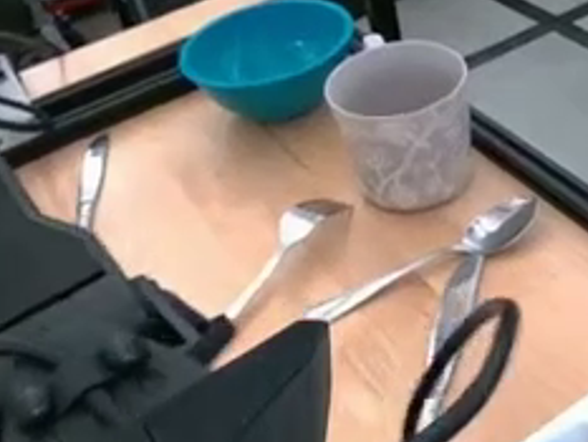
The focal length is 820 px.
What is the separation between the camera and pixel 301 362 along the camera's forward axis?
0.09 m

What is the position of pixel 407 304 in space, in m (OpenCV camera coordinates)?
(0.076, 0.055, 0.537)

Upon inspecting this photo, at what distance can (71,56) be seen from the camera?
0.91m

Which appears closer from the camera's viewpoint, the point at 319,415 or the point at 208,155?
the point at 319,415

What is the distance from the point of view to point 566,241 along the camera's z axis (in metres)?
0.54

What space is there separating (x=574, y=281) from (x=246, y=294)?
22.3 centimetres

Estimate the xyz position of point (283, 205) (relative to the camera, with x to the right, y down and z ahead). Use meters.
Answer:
(-0.005, -0.012, 0.652)

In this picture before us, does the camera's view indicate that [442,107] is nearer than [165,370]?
No

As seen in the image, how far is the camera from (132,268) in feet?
2.10

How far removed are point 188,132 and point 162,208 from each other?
10.7 centimetres

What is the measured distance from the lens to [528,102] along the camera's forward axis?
7.076 feet

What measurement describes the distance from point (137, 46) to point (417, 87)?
0.39 m

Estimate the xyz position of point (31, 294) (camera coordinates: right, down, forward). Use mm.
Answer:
(-92, 26, 315)

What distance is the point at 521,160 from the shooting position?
593 mm

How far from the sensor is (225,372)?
0.09 metres

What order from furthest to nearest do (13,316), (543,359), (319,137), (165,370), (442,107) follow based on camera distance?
(319,137), (442,107), (543,359), (13,316), (165,370)

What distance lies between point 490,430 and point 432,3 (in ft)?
8.01

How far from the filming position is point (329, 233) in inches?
24.08

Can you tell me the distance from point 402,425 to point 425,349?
0.06 m

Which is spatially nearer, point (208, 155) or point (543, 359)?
point (543, 359)

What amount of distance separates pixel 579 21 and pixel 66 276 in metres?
2.39

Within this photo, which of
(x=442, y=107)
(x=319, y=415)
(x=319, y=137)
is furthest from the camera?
(x=319, y=137)

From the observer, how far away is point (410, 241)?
58.4cm
